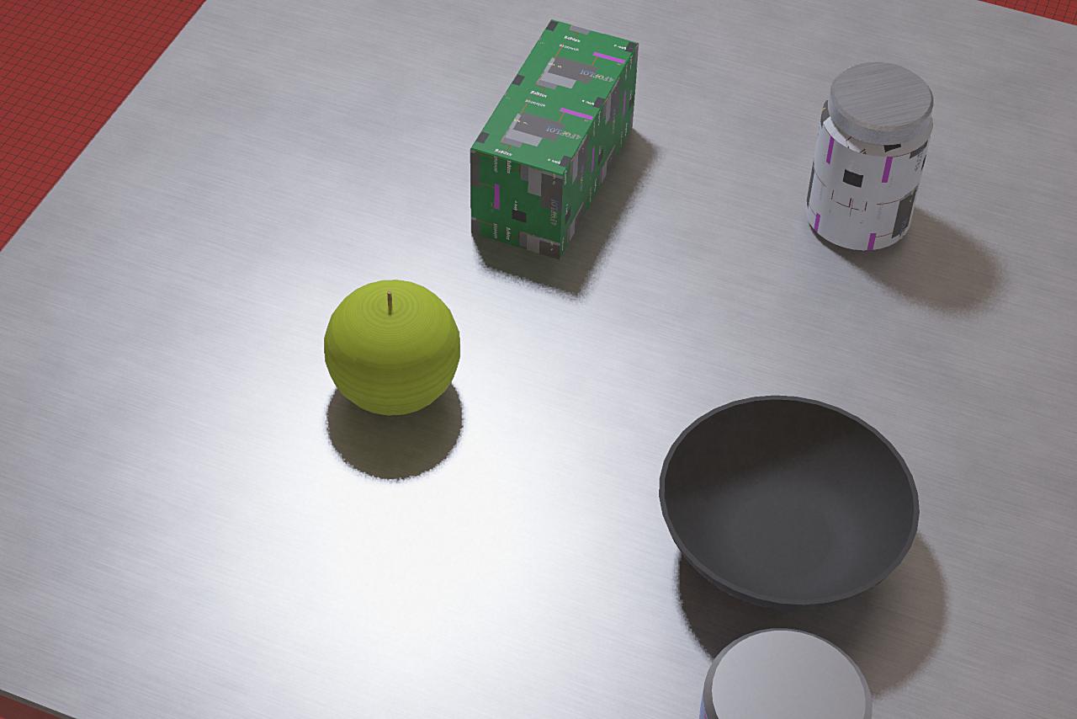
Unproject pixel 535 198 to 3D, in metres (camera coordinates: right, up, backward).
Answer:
(-0.002, 0.098, -1.180)

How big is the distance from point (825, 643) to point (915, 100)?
1.157 feet

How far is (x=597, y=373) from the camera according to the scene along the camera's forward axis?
1152mm

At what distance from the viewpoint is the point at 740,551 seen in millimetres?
1065

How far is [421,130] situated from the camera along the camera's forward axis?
128.8 cm

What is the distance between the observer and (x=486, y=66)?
1.332m

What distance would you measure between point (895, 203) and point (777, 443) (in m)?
0.190

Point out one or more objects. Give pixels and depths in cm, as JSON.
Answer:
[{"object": "jar", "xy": [869, 156], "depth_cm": 115.6}, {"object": "box", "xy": [553, 138], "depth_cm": 117.8}]

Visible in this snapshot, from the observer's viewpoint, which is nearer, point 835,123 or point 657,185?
point 835,123

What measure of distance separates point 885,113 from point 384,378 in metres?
0.339

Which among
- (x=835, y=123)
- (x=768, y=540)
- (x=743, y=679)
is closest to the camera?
(x=743, y=679)

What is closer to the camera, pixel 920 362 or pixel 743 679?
pixel 743 679

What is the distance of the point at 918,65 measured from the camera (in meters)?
1.342

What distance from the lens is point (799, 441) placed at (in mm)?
1096

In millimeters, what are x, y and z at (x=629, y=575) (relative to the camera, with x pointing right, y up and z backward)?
(50, -118, -1058)

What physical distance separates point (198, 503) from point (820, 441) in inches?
13.86

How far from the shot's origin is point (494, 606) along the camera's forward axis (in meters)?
1.043

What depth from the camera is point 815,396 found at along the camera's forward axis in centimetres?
114.4
